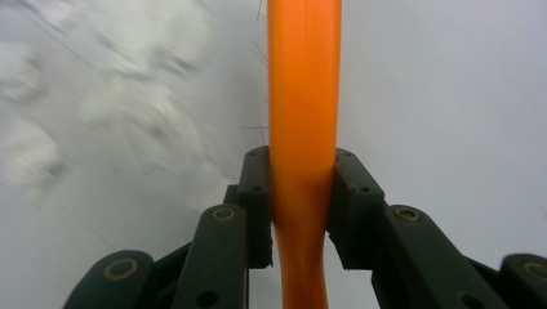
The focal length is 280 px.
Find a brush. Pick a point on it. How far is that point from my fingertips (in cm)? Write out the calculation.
Where the fingertips would meet: pixel (295, 170), depth ≈ 11.2 cm
Brush: pixel (305, 97), depth ≈ 8.2 cm
Forward = object depth − fingertip depth = 8.2 − 11.2 = -3.0 cm
Right of the fingertips ≈ 0.1 cm
Down from the fingertips ≈ -2.3 cm
Straight-line distance = √(forward² + right² + down²) = √((-3.0)² + 0.1² + (-2.3)²) = 3.8 cm
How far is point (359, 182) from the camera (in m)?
0.080
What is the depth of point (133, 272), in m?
0.056
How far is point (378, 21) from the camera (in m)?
0.202
